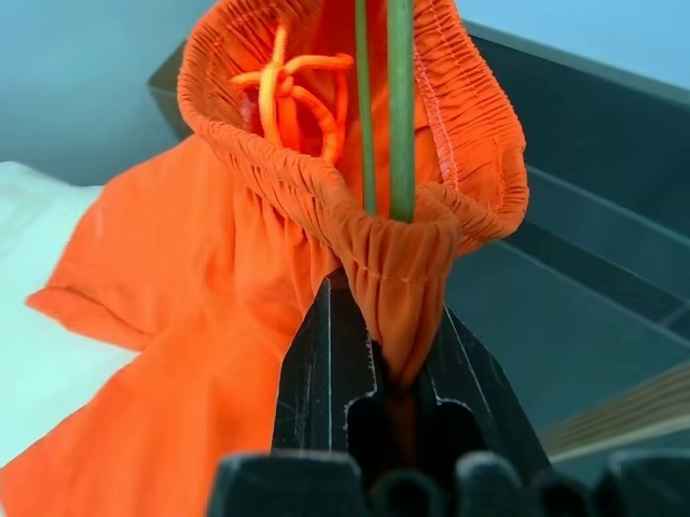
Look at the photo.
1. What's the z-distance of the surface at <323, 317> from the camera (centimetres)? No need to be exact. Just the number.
7
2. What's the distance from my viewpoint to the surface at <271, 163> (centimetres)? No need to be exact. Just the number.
9
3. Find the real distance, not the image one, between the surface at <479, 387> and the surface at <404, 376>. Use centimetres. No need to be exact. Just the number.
1
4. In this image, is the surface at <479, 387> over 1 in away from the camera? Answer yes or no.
yes
